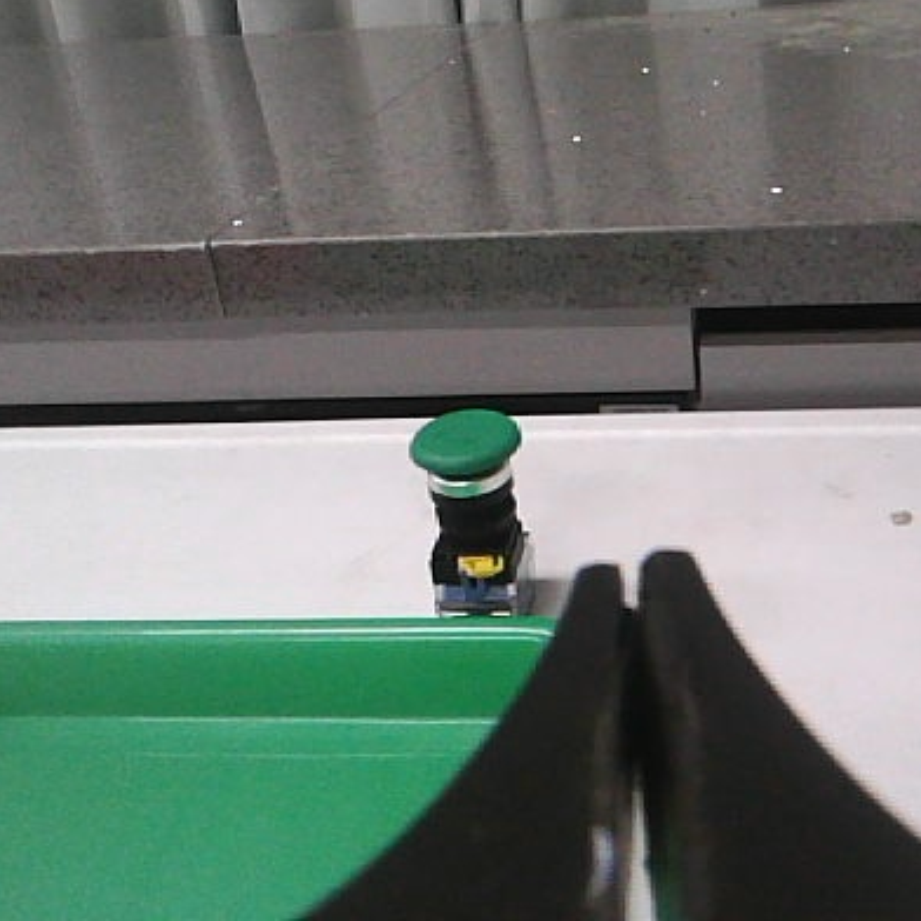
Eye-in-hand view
Question: Is the green button near 461,445 positioned less than 60 cm from the arm's fingertips?
Answer: yes

